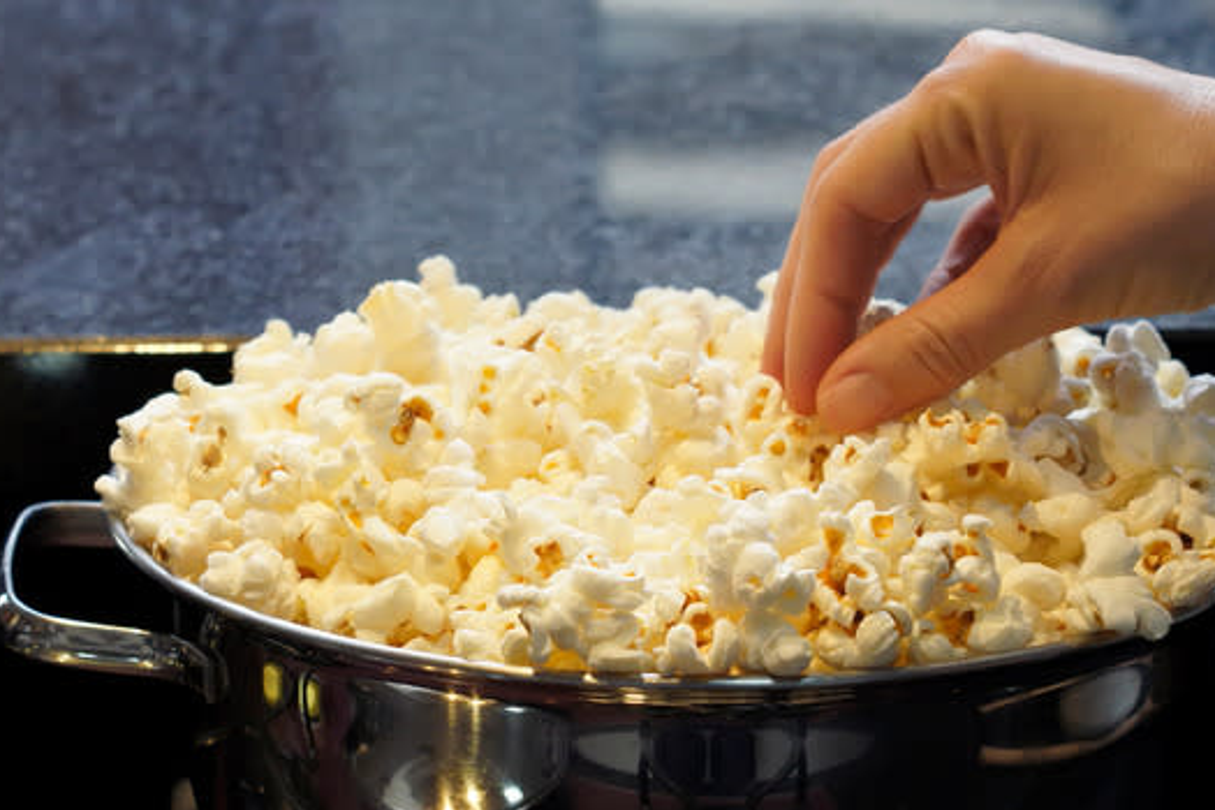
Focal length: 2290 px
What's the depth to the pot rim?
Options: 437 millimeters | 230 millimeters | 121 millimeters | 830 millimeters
437 millimeters
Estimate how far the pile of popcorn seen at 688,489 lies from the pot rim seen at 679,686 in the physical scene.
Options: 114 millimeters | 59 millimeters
59 millimeters
